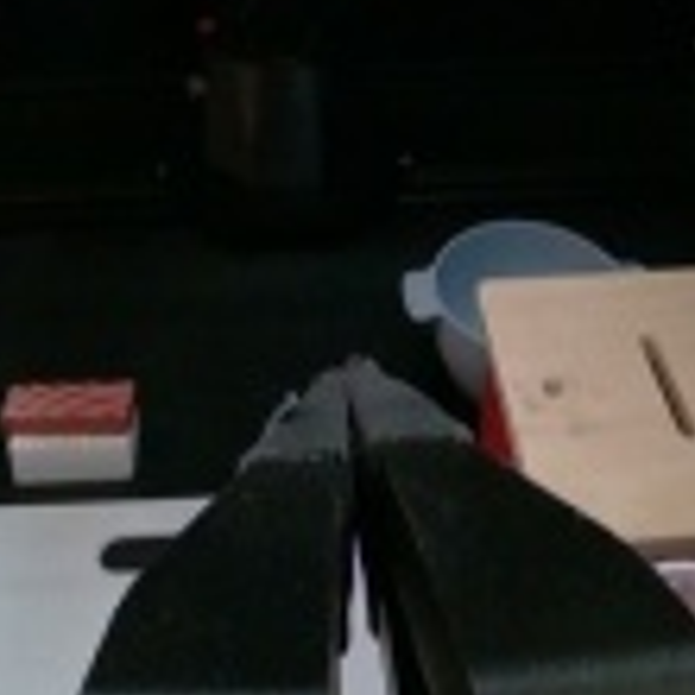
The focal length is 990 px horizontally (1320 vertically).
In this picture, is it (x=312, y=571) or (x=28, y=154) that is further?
(x=28, y=154)

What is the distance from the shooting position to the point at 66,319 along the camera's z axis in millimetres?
698

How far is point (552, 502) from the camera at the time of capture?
0.10 meters

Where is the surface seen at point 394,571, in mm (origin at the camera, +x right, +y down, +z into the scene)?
(5, 18, 110)

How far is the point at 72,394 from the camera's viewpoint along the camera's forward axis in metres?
0.59

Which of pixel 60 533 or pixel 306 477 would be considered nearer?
pixel 306 477

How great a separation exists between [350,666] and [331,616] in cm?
42.9

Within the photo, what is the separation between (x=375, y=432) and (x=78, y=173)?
0.75m

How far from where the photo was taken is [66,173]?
820 mm

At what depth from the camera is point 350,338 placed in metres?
0.69

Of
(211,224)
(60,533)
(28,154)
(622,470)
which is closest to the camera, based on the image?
(622,470)

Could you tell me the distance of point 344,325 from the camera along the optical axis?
69.9 cm

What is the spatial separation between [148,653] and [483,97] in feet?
2.90

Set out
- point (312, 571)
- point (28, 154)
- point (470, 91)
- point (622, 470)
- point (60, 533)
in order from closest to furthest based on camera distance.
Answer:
point (312, 571)
point (622, 470)
point (60, 533)
point (28, 154)
point (470, 91)

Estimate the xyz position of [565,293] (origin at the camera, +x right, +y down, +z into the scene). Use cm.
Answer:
(11.4, -2.2, 52.5)

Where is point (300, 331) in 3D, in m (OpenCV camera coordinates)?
(-0.034, -0.009, 0.695)

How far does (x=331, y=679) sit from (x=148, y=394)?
579mm

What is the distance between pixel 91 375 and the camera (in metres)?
0.65

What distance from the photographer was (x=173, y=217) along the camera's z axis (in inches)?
31.18

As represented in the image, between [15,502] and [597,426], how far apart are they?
32.8cm

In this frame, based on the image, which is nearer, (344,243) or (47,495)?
(47,495)

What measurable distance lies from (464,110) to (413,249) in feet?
0.60

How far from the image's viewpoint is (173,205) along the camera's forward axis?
791 mm
